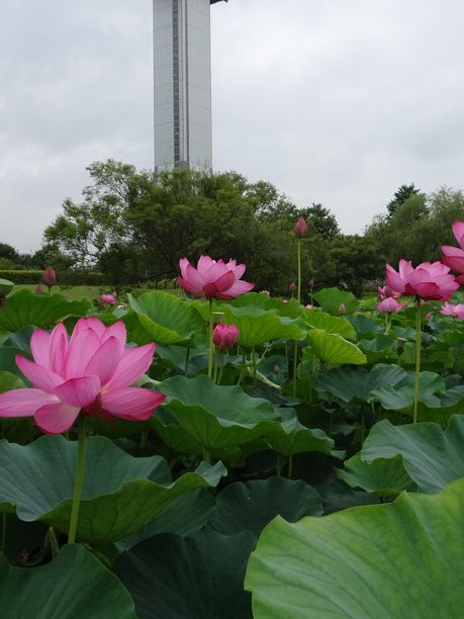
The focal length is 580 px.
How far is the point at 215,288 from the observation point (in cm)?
133

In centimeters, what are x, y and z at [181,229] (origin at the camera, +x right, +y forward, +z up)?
(-129, 1481, 207)

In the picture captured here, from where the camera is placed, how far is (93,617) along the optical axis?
0.59 m

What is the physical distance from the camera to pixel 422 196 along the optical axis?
2668 cm

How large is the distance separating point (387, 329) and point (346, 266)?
20.7m

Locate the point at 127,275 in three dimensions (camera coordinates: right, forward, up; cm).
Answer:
(-253, 1424, 84)

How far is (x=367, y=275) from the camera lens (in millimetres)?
24412

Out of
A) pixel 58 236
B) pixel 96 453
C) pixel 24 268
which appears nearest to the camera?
pixel 96 453

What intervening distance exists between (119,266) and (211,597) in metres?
13.9

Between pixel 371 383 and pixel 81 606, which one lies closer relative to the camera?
pixel 81 606

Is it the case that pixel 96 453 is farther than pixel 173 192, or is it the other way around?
pixel 173 192

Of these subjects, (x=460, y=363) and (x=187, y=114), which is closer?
(x=460, y=363)

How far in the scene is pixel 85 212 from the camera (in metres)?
14.5

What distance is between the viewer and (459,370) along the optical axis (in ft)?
7.36

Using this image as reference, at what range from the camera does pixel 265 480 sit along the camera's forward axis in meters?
1.03

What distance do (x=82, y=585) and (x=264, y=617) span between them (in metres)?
0.23

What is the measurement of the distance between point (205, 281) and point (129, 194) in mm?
14297

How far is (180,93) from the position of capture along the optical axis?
3395 cm

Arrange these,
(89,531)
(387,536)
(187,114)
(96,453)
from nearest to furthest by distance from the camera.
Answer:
(387,536)
(89,531)
(96,453)
(187,114)

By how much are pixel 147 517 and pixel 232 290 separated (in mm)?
687

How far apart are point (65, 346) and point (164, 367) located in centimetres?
91

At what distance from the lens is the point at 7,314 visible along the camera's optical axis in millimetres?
1575

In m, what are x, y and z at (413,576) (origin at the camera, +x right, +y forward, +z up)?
(0.16, 0.53, -0.24)
